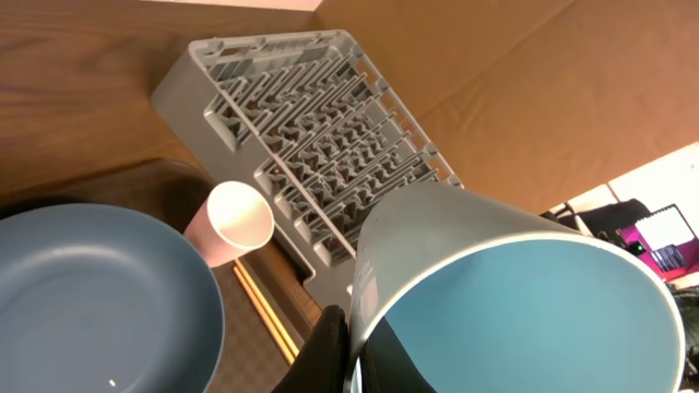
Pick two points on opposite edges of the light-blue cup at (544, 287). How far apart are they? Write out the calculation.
True size ≈ 7.2 cm
Opposite edges: (355, 287), (666, 287)
Apparent size = 666 - 355 = 311 px
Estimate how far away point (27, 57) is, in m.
0.38
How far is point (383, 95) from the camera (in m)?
0.85
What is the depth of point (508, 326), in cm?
13.0
